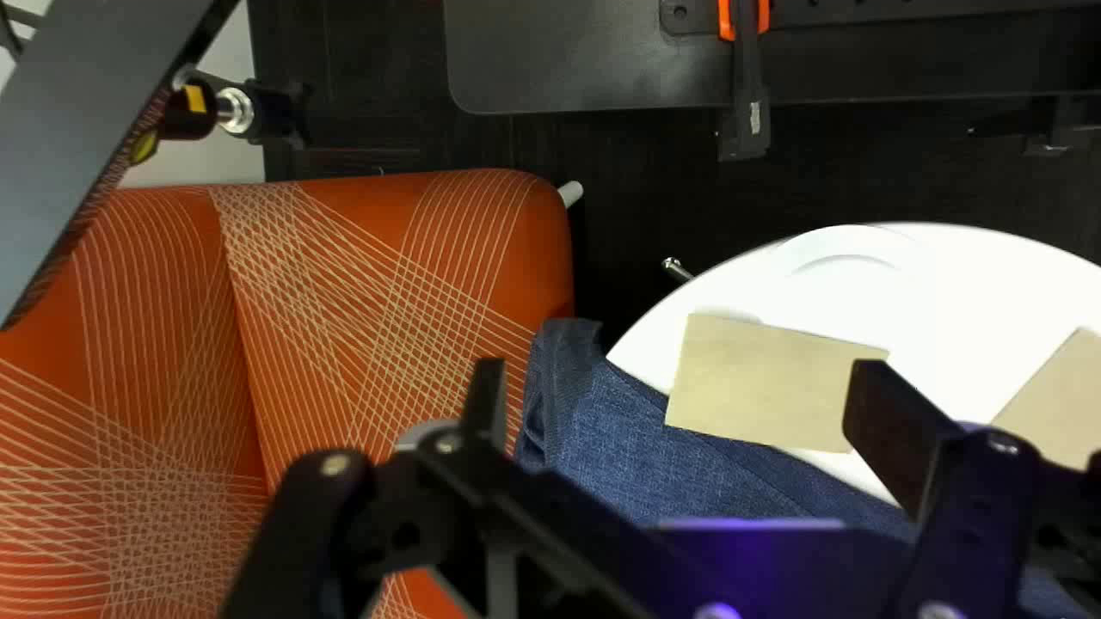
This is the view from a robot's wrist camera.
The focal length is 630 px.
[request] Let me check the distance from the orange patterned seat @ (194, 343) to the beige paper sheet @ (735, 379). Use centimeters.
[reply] 69.7 cm
